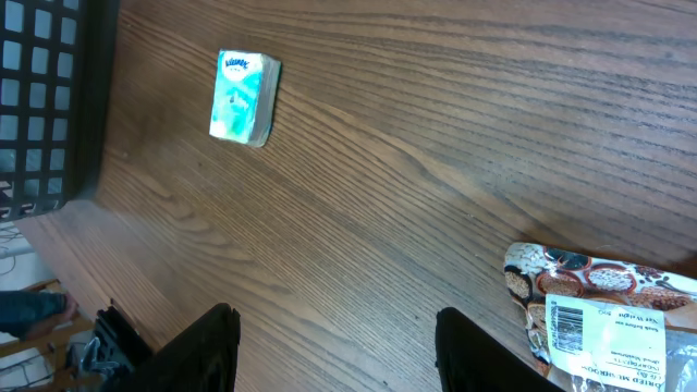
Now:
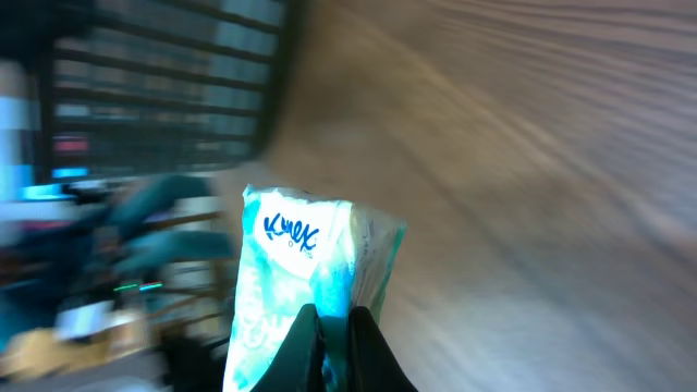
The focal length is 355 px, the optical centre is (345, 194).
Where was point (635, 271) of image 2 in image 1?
[425, 205]
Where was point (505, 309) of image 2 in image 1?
[350, 267]
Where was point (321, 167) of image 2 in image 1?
[160, 188]
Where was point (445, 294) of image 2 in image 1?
[302, 273]
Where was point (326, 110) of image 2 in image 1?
[153, 130]
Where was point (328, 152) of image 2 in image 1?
[164, 172]
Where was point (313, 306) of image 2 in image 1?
moved
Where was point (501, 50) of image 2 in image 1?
[299, 51]
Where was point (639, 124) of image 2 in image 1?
[403, 96]
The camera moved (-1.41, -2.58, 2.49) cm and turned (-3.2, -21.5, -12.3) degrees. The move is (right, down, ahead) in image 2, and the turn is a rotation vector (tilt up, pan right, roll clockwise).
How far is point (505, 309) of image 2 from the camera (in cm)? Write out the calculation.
In image 1: (350, 267)
Lens distortion: small
With the camera's turn undone = (350, 267) rotated by (3.2, 21.5, 12.3) degrees = (474, 265)
Parallax in y = 265 - 309 = -44 px
Pixels from centre = 265 - 194 = 71 px
Depth = (focal length · move down - pixels from centre · move ahead) / parallax = (355 · (-2.58) - 71 · 2.49) / (-44) = (-915.9 - 176.79) / (-44) = -1092.69 / (-44) = 24.8 cm
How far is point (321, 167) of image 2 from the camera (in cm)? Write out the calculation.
In image 1: (160, 188)
Lens distortion: small
With the camera's turn undone = (160, 188) rotated by (3.2, 21.5, 12.3) degrees = (313, 148)
Parallax in y = 148 - 167 = -19 px
Pixels from centre = 148 - 194 = -46 px
Depth = (focal length · move down - pixels from centre · move ahead) / parallax = (355 · (-2.58) - (-46) · 2.49) / (-19) = (-915.9 - (-114.54)) / (-19) = -801.36 / (-19) = 42.2 cm
